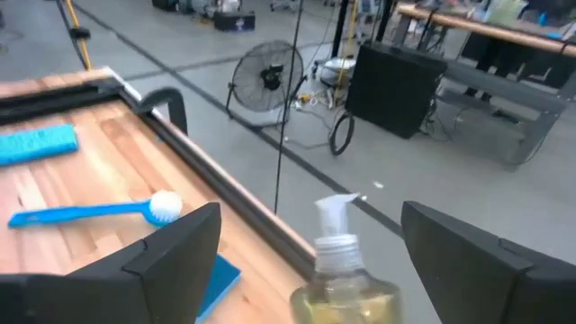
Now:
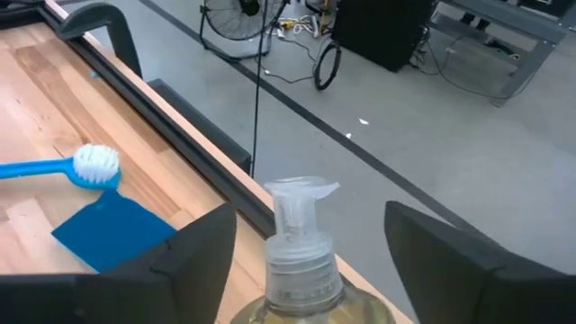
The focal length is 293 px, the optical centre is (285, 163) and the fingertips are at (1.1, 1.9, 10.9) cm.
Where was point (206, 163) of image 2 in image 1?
[248, 208]
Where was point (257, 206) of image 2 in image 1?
[293, 245]
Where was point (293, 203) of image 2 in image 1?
[331, 211]
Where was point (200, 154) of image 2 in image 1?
[243, 201]
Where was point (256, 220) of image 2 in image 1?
[291, 257]
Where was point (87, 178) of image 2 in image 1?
[159, 217]
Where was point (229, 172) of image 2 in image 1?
[267, 217]
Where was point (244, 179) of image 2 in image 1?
[281, 223]
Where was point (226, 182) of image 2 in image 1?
[265, 225]
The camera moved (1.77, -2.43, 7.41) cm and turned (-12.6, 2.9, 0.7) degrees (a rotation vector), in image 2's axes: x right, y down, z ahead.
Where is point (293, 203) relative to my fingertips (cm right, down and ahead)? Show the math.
In image 1: (331, 211)
Lens distortion: small
Corrected for the turn = (331, 211) rotated by (12.6, -2.9, -0.7) degrees = (316, 146)
Disparity in y = 146 − 203 = -57 px
Pixels from centre = 146 − 163 = -17 px
Depth = (focal length × move down − pixels from centre × move ahead) ÷ disparity = (293 × (-2.43) − (-17) × 7.41) ÷ (-57) = (-711.99 − (-125.97)) ÷ (-57) = -586.02 ÷ (-57) = 10.3 cm
Right of the camera = (x − centre x) × depth ÷ focal length = (293 − 285) × 10.3 ÷ 293 = 0.3 cm
Down from the camera = (y − centre y) × depth ÷ focal length = (203 − 163) × 10.3 ÷ 293 = 1.4 cm
Offset = (right, down, depth) − fingertips = (0.3, 1.4, 10.3) − (1.1, 1.9, 10.9) = (-0.8, -0.5, -0.6) cm
Would the fingertips close on that exact spot? yes
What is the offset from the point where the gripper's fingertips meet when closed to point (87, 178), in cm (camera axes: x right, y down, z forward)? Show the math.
In image 1: (159, 217)
Lens distortion: small
Corrected for the turn = (159, 217) rotated by (12.6, -2.9, -0.7) degrees = (144, 154)
Disparity in x = 144 − 87 = 57 px
Pixels from centre = 144 − 285 = -141 px
Depth = (focal length × move right − pixels from centre × move ahead) ÷ disparity = (293 × 1.77 − (-141) × 7.41) ÷ 57 = (518.61 − (-1044.81)) ÷ 57 = 1563.42 ÷ 57 = 27.4 cm
Right of the camera ≈ -18.7 cm
Down from the camera ≈ 1.4 cm
Offset = (right, down, depth) − fingertips = (-18.7, 1.4, 27.4) − (1.1, 1.9, 10.9) = (-19.8, -0.5, 16.5) cm
Would the fingertips close on that exact spot? no
